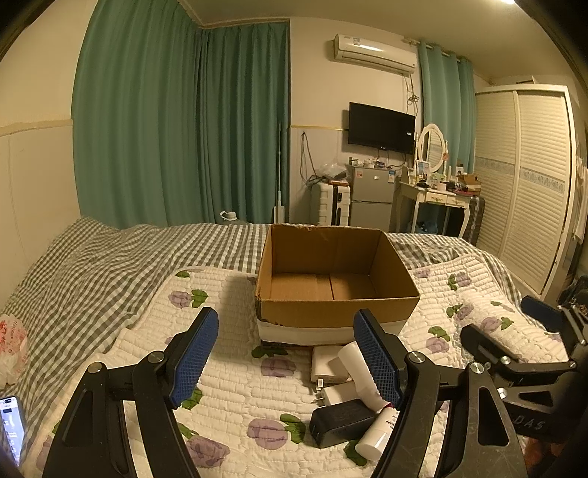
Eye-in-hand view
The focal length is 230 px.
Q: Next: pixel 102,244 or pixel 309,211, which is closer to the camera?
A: pixel 102,244
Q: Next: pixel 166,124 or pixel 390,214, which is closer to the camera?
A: pixel 166,124
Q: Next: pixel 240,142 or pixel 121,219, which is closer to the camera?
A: pixel 121,219
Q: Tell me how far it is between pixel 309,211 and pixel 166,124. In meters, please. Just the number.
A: 1.59
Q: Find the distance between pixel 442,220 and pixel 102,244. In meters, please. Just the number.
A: 2.92
